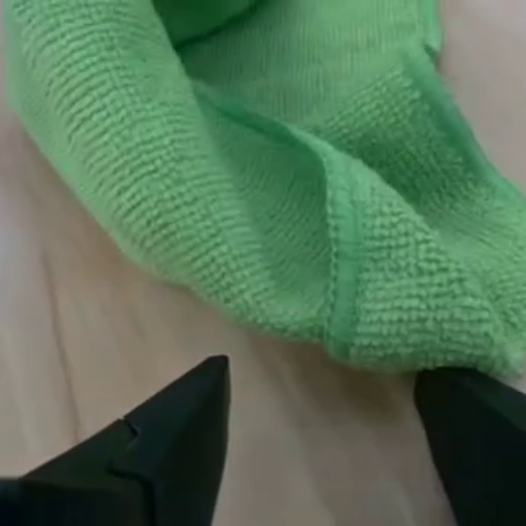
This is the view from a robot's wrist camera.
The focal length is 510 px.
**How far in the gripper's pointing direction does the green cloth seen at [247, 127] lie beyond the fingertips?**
About 4.1cm, forward only.

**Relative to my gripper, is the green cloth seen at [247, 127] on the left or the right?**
The green cloth seen at [247, 127]? left.

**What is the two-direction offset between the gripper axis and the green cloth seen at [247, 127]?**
It's 1.8cm left and 4.8cm up in the gripper's frame.

